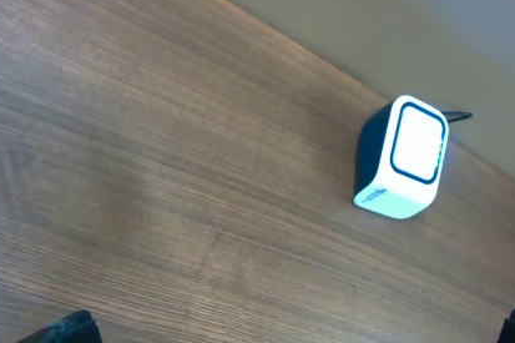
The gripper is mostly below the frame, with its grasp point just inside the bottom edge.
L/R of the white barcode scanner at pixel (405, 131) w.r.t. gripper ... right
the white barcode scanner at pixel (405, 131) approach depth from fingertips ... 0.367 m
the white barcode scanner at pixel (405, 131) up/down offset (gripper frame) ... down by 0.070 m
